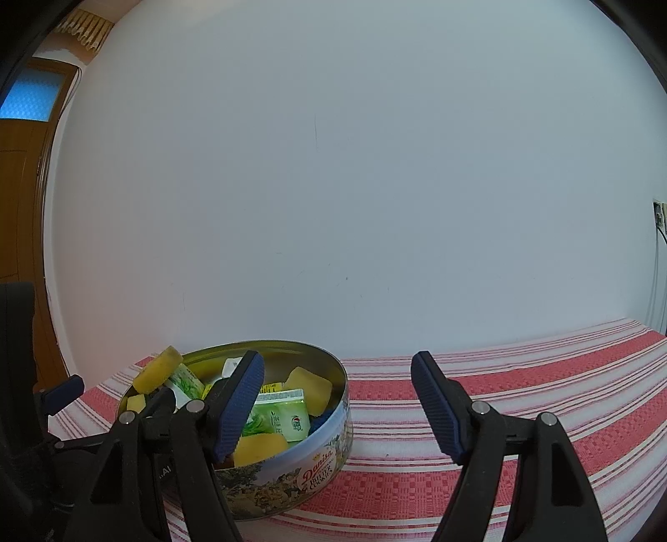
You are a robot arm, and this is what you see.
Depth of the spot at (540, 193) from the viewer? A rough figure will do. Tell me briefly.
It's roughly 28 cm from the lens.

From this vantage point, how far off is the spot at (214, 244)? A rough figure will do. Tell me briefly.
42 cm.

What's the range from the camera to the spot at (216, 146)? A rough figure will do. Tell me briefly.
The camera is 38 cm from the spot at (216, 146).

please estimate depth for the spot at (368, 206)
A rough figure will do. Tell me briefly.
35 cm.

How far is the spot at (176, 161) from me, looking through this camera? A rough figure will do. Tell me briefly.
It's 41 cm away.

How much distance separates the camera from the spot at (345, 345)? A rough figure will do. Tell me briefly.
The spot at (345, 345) sits about 40 cm away.

